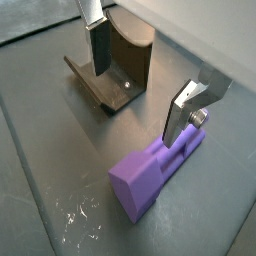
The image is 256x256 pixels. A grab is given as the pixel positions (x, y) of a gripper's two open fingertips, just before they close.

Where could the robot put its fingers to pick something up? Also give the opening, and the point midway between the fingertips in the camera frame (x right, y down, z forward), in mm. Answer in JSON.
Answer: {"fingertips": [[107, 209], [163, 162]], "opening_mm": 82, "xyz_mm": [15, 50, 185]}

